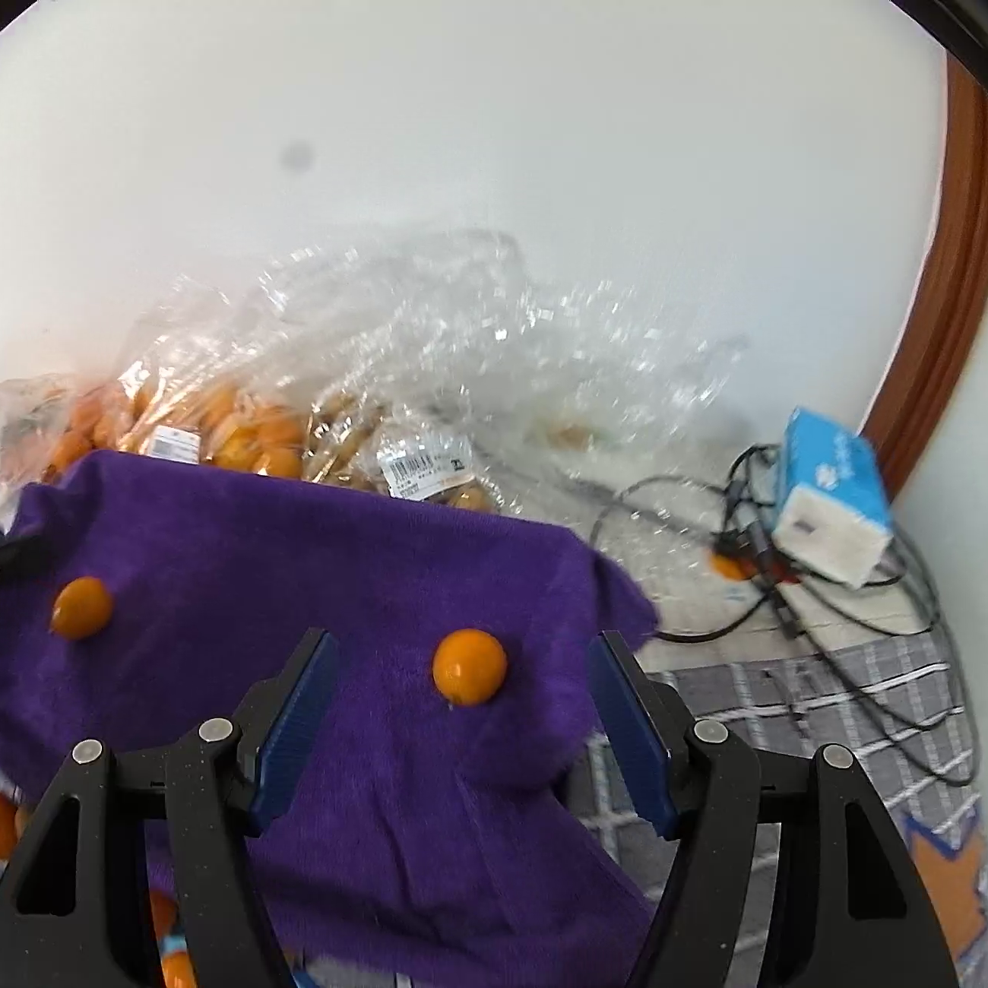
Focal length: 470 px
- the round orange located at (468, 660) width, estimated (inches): 1.2
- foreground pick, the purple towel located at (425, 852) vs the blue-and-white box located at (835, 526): purple towel
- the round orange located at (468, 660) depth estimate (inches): 7.4
